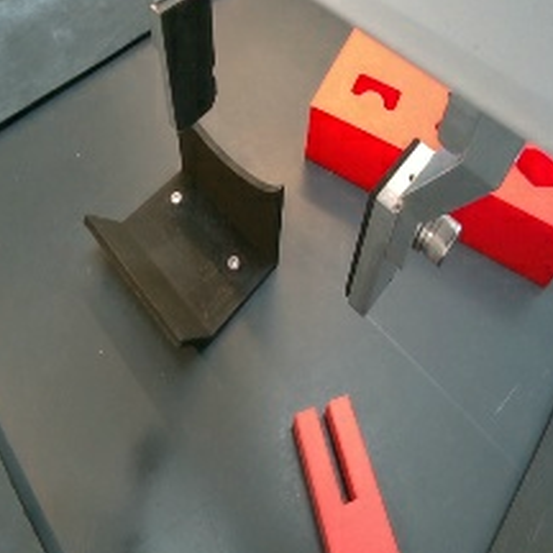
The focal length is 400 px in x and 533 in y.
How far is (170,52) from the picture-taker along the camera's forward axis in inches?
5.66

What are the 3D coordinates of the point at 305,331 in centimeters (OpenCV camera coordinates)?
(2.3, 3.3, 32.2)

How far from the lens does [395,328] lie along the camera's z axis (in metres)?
0.328

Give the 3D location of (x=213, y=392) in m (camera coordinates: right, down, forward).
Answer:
(-0.047, 0.065, 0.296)

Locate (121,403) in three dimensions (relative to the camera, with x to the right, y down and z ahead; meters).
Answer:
(-0.114, 0.070, 0.288)

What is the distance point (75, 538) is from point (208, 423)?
100 mm

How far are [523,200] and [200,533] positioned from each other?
0.305 m

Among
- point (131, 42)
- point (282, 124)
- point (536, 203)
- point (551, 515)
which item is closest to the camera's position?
point (551, 515)

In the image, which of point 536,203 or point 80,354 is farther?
point 536,203

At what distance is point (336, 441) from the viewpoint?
278 millimetres

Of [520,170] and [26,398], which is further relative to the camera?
[520,170]

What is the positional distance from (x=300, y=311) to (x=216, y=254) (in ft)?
0.261

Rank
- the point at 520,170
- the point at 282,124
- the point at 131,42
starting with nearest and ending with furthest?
the point at 520,170, the point at 282,124, the point at 131,42

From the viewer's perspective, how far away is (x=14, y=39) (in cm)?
39.3

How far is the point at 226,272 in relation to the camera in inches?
13.06

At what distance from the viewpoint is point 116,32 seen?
1.468 feet

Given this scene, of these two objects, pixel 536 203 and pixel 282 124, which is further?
pixel 282 124

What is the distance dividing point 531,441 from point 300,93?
12.68 inches

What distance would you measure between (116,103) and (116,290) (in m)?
0.182

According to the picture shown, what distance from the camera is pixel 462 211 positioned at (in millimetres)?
350

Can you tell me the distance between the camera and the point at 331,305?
33.3 cm

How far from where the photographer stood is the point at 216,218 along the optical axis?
354 millimetres

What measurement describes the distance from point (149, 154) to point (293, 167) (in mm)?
144
